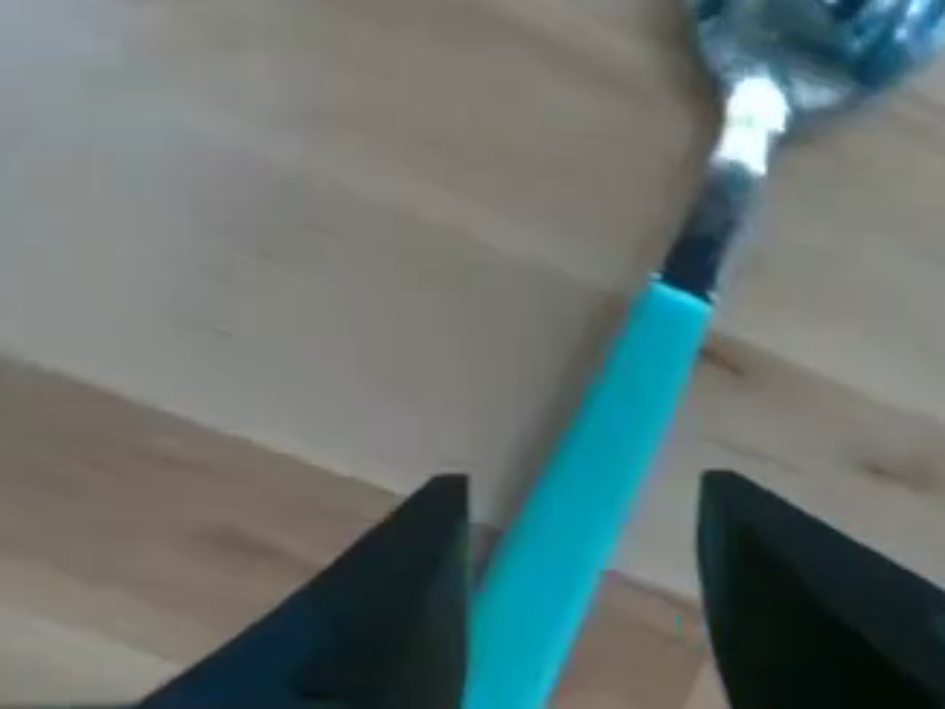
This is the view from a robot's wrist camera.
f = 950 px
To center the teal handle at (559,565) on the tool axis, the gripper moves 2 mm left and 27 mm down.
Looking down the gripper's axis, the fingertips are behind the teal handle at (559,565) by 30 mm.
